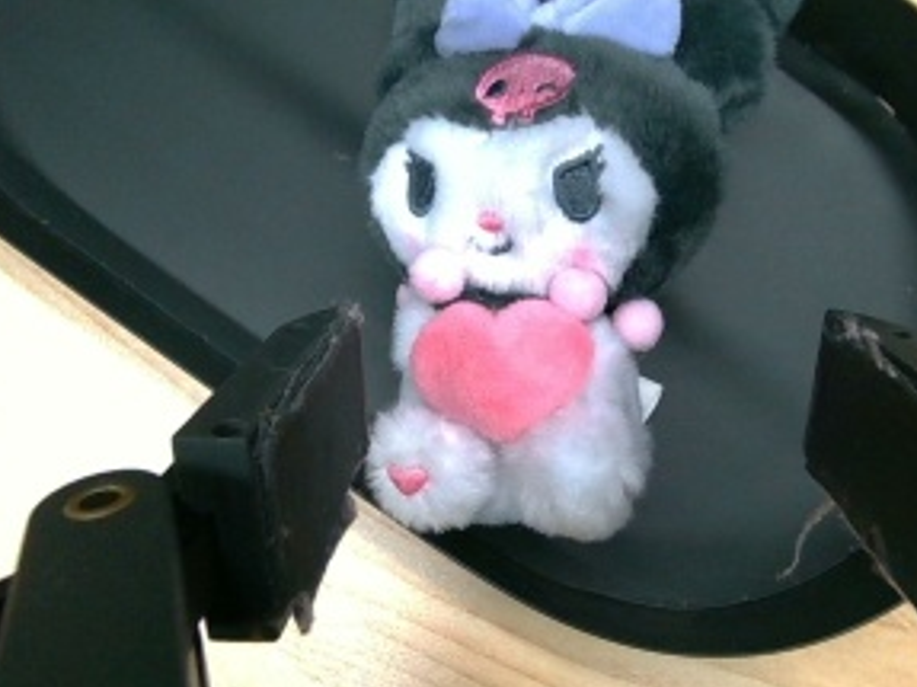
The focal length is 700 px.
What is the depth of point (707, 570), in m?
0.166
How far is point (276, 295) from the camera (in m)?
0.170
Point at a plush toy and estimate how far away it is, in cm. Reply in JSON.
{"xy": [567, 84], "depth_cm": 12.5}
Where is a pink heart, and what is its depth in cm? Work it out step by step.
Position in the image: (500, 362)
Endpoints: (413, 372), (589, 372)
Size in pixels = 589 - 413 = 176 px
Real size ≈ 3.0 cm
Distance = focal length * real size / size in pixels = 700 * 3.0 / 176 = 11.9 cm
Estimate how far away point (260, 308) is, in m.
0.169
